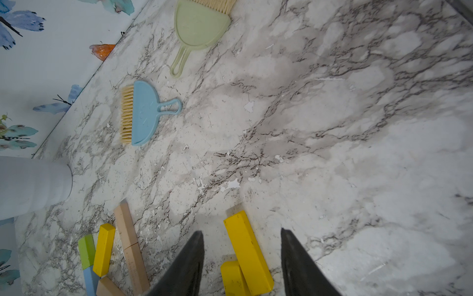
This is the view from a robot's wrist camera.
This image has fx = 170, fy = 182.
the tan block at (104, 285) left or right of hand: Left
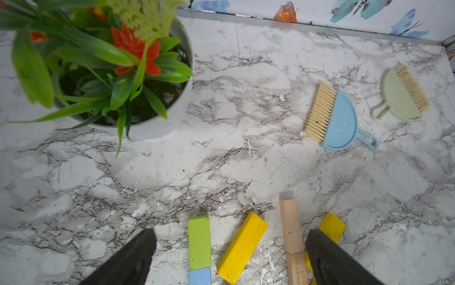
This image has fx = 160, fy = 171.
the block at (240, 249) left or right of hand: Right
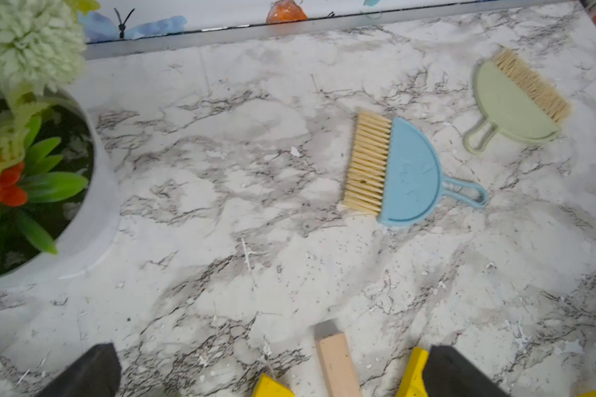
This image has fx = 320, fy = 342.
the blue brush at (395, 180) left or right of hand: Right
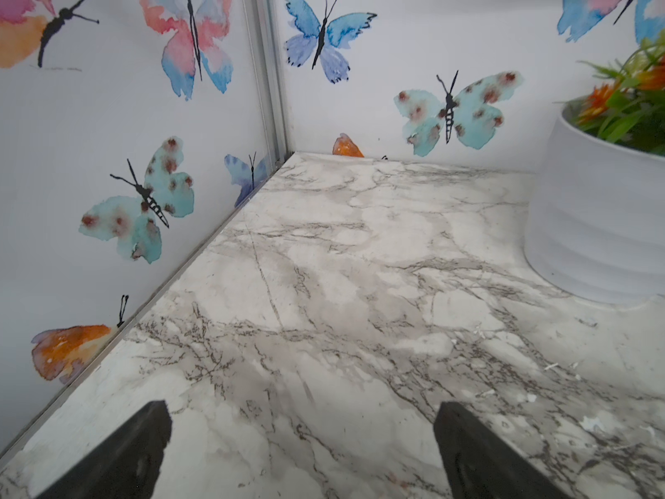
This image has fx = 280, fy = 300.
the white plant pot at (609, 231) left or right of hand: Right
